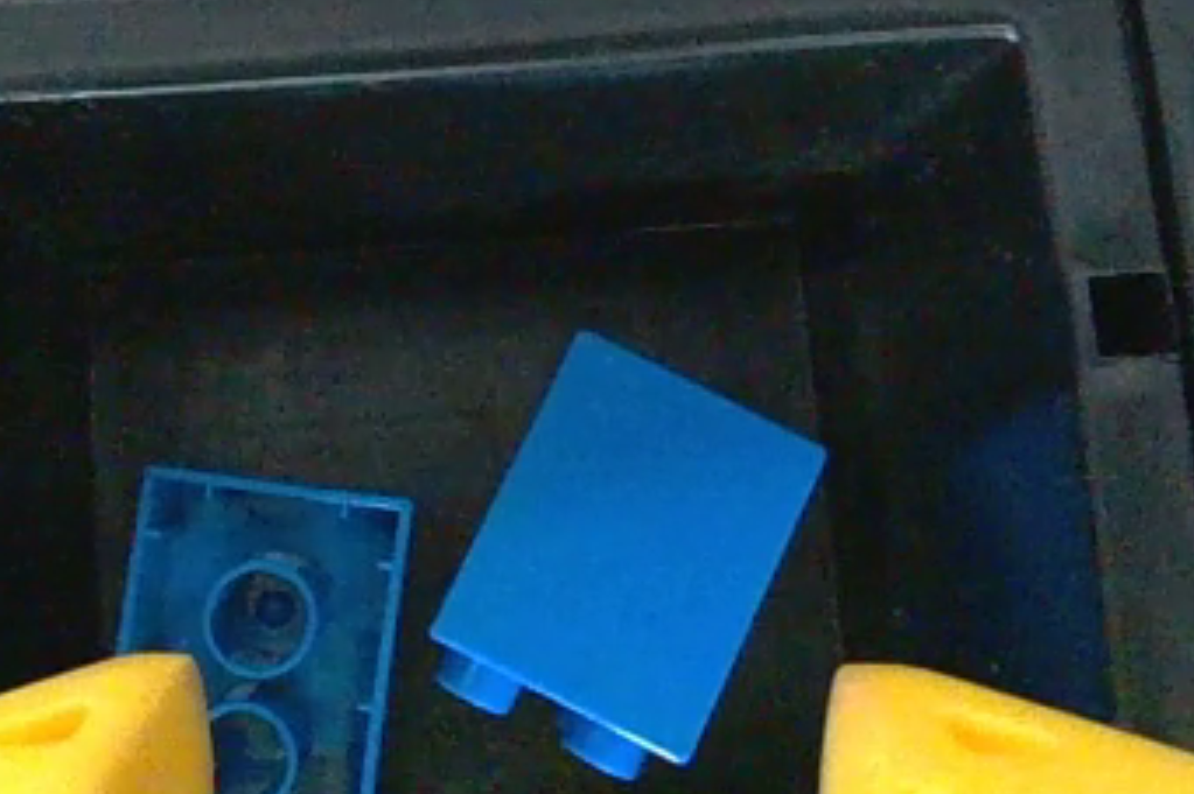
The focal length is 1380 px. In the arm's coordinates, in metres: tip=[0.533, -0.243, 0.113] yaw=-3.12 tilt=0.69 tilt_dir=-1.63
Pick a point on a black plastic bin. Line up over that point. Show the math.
Black plastic bin: at (299, 232)
Spot straight below the gripper: (477, 663)
Error right in the image ≈ -0.023 m
Error up in the image ≈ 0.052 m
Image right, in the arm's axes = (cos(yaw), sin(yaw)) = (cos(-3.12), sin(-3.12)) = (-1.000, -0.022)
Image up, in the arm's axes = (-sin(yaw), cos(yaw)) = (0.022, -1.000)
Move = error right × image right + error up × image up = -0.023 × (-1.000, -0.022) + 0.052 × (0.022, -1.000) = (0.024, -0.051) m
New position = tip + move = (0.533, -0.243) + (0.024, -0.051) = (0.557, -0.294) m
Length of the move = √(0.024² + (-0.051)²) = 0.056 m
Lined up before moving (within 0.02 m)? 0.056 ≥ 0.02, so no
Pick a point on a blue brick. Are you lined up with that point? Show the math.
Blue brick: at (625, 550)
Spot straight below the gripper: (477, 663)
Error right in the image ≈ 0.016 m
Error up in the image ≈ 0.012 m
Image right, in the arm's axes = (cos(yaw), sin(yaw)) = (cos(-3.12), sin(-3.12)) = (-1.000, -0.022)
Image up, in the arm's axes = (-sin(yaw), cos(yaw)) = (0.022, -1.000)
Move = error right × image right + error up × image up = 0.016 × (-1.000, -0.022) + 0.012 × (0.022, -1.000) = (-0.016, -0.012) m
New position = tip + move = (0.533, -0.243) + (-0.016, -0.012) = (0.517, -0.255) m
Length of the move = √((-0.016)² + (-0.012)²) = 0.02000 m
Lined up (within 0.02 m)? 0.02000 ≥ 0.02, so no
